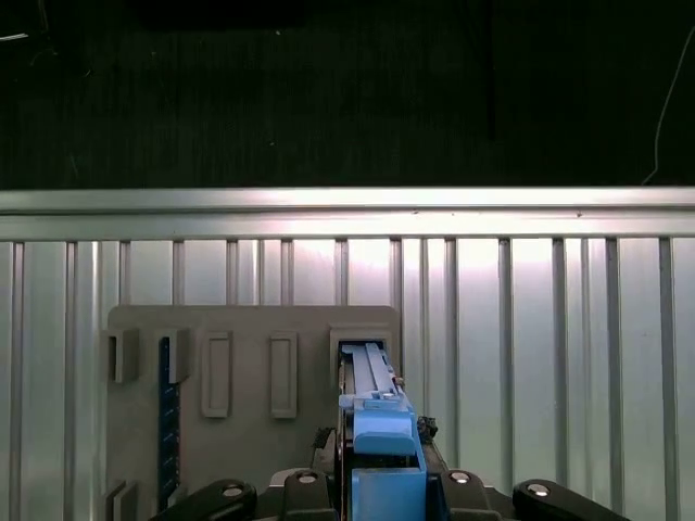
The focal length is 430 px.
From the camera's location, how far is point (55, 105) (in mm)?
1122

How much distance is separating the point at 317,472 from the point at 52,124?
1.34 m

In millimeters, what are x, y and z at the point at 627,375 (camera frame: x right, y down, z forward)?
(205, 80, 311)

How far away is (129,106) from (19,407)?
3.364 feet

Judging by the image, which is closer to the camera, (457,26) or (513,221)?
(513,221)

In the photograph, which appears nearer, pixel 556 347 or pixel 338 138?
pixel 556 347

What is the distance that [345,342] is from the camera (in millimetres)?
281

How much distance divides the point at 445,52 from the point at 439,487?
1.22 metres

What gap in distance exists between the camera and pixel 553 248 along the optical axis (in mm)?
315

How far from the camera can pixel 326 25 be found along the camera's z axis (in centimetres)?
113.3

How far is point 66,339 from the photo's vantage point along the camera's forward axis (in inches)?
12.21

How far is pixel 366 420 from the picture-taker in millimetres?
132

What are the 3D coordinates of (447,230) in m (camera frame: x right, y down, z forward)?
(0.073, -0.025, 0.314)

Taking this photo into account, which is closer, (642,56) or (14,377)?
(14,377)

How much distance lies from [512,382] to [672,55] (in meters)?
1.30

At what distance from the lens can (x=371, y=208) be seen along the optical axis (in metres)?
0.31

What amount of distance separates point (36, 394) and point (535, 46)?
50.79 inches

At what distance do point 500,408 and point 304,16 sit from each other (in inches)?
45.14

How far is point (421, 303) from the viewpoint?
12.32 inches

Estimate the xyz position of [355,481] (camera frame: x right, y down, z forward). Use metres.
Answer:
(0.002, 0.059, 0.116)

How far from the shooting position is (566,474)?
1.014 feet
